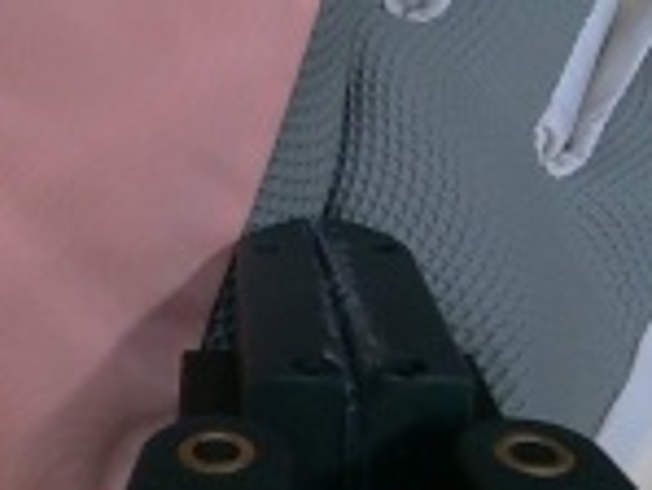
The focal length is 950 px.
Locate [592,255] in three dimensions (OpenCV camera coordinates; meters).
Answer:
(0.036, 0.002, 0.135)

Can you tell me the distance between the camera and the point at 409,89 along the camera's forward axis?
5.48 inches

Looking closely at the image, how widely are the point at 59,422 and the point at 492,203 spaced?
63 millimetres

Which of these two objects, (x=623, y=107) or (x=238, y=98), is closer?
(x=238, y=98)

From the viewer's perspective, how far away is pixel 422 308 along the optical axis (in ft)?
0.308

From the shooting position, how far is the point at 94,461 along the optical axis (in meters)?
0.111

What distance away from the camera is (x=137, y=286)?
119 mm

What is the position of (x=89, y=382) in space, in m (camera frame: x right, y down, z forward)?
(-0.029, 0.017, 0.113)

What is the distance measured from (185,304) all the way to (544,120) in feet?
0.209

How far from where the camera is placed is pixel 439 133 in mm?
135

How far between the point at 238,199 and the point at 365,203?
17 mm

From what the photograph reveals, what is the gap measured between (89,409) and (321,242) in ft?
0.113

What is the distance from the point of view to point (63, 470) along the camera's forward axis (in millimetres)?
109

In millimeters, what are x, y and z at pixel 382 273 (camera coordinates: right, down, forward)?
(6, 3, 101)

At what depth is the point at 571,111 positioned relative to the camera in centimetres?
15.2

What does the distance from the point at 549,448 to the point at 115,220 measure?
0.065 metres

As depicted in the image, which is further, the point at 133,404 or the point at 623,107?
the point at 623,107

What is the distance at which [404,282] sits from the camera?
0.099 meters

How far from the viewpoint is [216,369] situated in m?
0.093

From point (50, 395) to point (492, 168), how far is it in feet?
0.221
